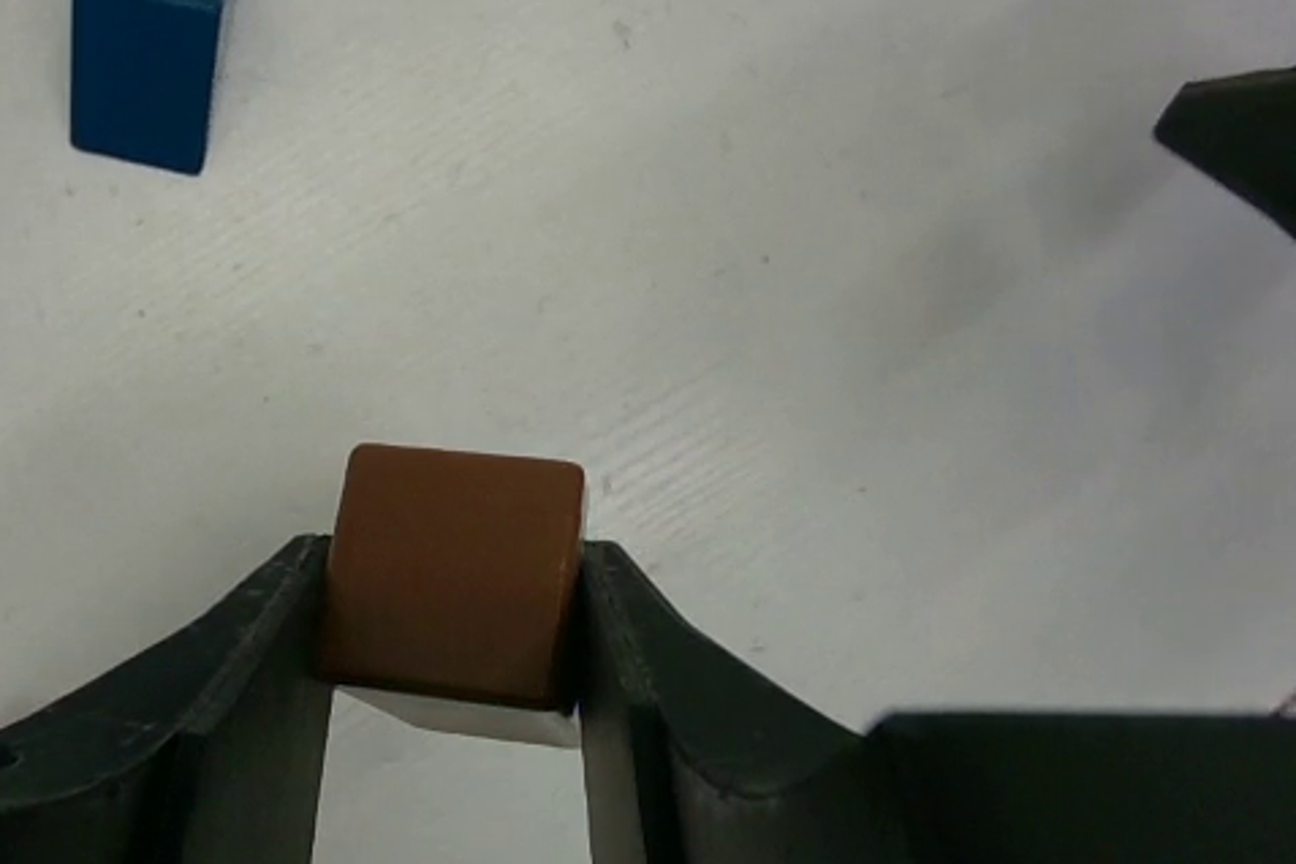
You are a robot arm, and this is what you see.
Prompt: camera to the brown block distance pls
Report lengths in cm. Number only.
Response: 13

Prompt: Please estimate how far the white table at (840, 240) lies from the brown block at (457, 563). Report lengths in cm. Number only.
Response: 19

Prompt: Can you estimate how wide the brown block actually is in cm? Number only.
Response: 3

